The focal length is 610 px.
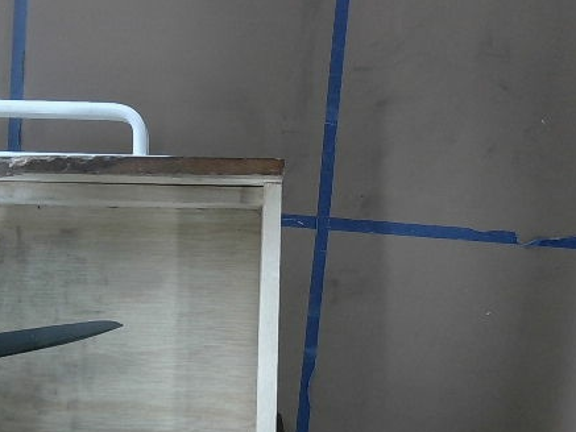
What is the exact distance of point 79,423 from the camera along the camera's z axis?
35.6cm

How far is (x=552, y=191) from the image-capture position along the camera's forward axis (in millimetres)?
487

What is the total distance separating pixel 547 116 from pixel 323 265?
0.21 metres

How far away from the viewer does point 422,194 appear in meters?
0.48

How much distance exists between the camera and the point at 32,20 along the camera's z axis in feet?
1.50

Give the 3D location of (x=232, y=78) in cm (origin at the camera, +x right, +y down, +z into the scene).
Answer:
(-4.2, -10.5, 46.8)

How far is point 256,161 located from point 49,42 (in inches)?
9.61

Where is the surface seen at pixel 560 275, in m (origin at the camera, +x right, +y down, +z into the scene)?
(0.215, 0.048, 0.492)

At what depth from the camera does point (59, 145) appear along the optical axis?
465mm

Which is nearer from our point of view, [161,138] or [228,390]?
[228,390]

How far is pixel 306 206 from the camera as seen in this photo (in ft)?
1.57

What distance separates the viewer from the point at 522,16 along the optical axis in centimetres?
47.6

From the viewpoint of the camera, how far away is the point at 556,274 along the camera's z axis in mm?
492

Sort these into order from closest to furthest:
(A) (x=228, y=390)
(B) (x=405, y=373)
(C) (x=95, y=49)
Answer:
1. (A) (x=228, y=390)
2. (C) (x=95, y=49)
3. (B) (x=405, y=373)

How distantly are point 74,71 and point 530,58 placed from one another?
348 mm

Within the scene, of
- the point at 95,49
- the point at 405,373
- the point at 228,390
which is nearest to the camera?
the point at 228,390

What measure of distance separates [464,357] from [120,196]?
0.31 m

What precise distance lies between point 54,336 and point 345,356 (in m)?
0.23

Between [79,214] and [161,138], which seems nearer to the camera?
[79,214]

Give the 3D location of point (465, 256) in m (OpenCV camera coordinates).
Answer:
(0.140, 0.032, 0.487)

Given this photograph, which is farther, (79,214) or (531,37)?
(531,37)

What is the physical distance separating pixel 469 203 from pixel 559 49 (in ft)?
0.44

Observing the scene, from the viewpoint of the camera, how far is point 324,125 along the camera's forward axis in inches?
18.66
